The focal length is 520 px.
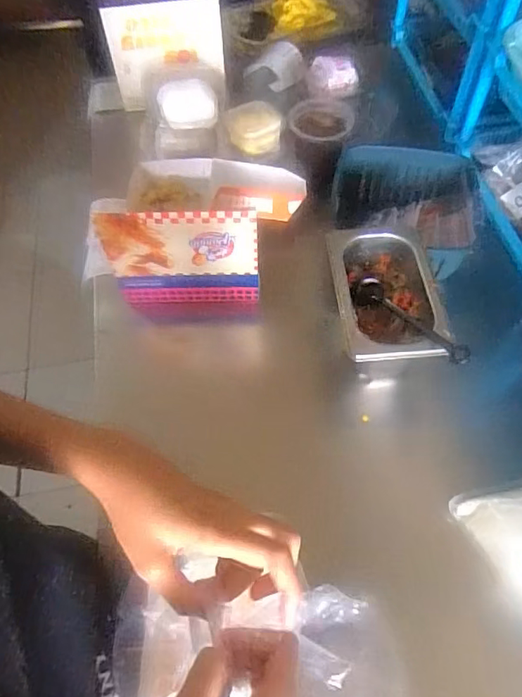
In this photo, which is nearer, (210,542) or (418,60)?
(210,542)

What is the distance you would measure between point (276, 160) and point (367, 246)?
0.236 meters

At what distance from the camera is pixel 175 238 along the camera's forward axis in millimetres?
582

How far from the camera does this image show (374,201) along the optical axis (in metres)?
0.770

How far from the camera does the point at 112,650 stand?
0.367 metres

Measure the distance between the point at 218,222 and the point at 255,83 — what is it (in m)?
0.549

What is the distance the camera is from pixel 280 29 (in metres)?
1.157

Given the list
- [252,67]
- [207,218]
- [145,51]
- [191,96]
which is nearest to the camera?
[207,218]

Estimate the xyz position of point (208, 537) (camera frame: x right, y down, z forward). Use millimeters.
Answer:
(-28, 103, 282)

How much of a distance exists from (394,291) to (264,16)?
0.864m

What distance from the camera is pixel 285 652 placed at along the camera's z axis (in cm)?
26.6

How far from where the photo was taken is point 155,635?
0.380m

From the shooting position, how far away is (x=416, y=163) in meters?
0.739

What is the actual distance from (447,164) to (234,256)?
343 mm

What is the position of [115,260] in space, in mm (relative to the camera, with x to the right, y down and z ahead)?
(-173, -104, 618)

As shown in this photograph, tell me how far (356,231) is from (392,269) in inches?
2.87

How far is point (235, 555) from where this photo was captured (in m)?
0.278

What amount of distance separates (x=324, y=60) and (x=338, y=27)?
346 mm

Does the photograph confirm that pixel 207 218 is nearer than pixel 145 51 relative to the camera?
Yes

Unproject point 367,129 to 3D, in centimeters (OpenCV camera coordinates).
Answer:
(19.0, -38.9, 92.6)

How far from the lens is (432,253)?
0.637 meters

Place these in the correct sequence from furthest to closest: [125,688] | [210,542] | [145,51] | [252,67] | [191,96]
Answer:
[252,67]
[145,51]
[191,96]
[125,688]
[210,542]

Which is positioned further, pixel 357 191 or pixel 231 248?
pixel 357 191
